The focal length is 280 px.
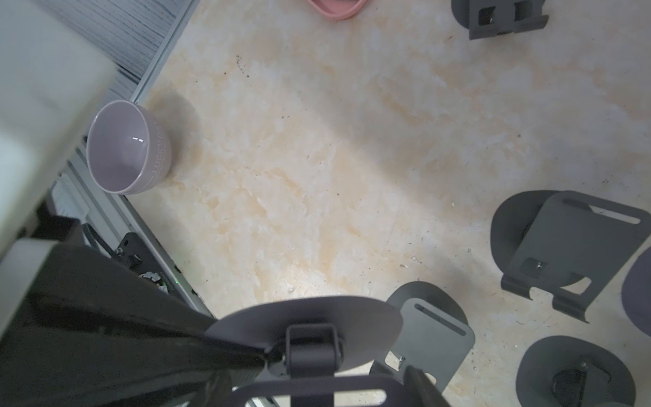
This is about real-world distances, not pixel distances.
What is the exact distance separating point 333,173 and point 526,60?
0.688ft

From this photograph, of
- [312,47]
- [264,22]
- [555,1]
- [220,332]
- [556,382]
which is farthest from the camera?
[264,22]

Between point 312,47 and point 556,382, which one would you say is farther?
point 312,47

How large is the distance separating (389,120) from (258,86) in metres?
0.178

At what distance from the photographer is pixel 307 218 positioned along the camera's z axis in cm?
34.1

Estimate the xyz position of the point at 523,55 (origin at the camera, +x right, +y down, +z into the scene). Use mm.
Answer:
(186, -129, 275)

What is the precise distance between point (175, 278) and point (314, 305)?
0.376 m

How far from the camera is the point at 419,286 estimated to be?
0.967 feet

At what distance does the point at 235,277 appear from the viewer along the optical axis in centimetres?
37.1

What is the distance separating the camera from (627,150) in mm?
245

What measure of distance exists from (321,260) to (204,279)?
178mm

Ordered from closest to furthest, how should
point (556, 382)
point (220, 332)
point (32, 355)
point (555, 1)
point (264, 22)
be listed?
1. point (32, 355)
2. point (220, 332)
3. point (556, 382)
4. point (555, 1)
5. point (264, 22)

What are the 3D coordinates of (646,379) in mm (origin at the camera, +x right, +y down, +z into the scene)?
(264, 135, 231)

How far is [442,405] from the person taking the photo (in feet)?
0.230

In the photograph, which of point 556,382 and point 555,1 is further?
point 555,1

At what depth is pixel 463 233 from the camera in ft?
0.931

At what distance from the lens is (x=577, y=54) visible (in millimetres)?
261

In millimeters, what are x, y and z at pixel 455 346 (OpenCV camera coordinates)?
(104, 107, 223)

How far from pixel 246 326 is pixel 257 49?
0.366 meters

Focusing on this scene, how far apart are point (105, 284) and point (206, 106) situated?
36.4cm

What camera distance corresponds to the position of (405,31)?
313 millimetres

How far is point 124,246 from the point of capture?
1.358 ft

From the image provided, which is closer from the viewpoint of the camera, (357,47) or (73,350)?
(73,350)
